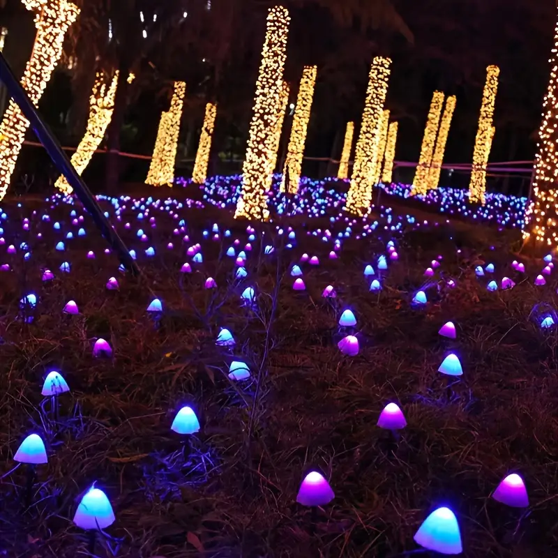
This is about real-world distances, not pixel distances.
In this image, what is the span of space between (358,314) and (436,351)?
69 cm

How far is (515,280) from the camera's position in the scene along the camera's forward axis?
6422mm

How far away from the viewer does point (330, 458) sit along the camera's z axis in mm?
2537

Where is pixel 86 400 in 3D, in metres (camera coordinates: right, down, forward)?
(-0.90, 0.57, 2.97)

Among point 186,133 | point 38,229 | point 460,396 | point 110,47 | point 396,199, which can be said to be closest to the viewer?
point 460,396

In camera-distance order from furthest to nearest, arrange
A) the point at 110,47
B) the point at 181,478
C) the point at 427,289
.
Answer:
the point at 110,47
the point at 427,289
the point at 181,478

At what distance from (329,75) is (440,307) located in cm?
1321

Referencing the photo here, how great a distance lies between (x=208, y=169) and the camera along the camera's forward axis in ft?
72.5

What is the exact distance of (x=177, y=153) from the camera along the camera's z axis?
92.4 ft

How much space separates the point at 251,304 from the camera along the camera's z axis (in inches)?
164

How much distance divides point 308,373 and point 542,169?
5.93 meters

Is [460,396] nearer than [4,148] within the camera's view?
Yes

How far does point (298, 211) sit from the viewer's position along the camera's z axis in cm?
1179

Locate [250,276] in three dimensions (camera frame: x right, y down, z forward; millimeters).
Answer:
(-190, -16, 4289)

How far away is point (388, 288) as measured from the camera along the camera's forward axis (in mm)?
5258

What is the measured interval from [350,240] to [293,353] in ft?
16.6

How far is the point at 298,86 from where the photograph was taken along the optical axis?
1552cm

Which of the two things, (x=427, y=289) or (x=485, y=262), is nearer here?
(x=427, y=289)

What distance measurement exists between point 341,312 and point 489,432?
168cm

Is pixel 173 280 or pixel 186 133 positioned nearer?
pixel 173 280

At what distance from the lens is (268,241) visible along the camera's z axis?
225 inches

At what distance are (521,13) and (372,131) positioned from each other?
3.85 m

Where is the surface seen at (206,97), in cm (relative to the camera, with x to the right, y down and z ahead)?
(-207, -518, 1822)
